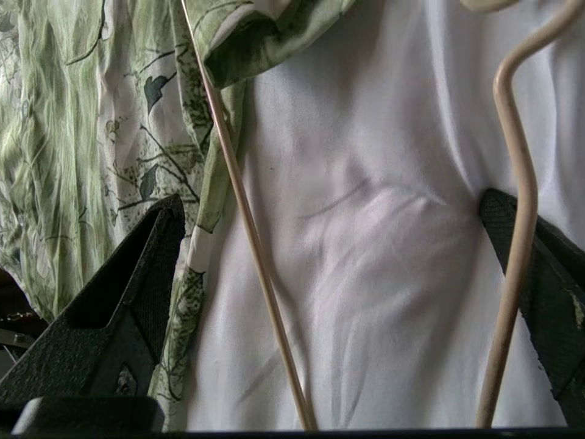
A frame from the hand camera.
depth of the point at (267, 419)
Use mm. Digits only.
168
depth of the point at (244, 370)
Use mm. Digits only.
175
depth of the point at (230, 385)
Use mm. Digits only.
183
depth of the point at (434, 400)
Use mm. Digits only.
112
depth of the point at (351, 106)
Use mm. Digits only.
122
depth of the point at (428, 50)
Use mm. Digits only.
102
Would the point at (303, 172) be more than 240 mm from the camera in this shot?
No.
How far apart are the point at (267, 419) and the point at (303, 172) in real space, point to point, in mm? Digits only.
107
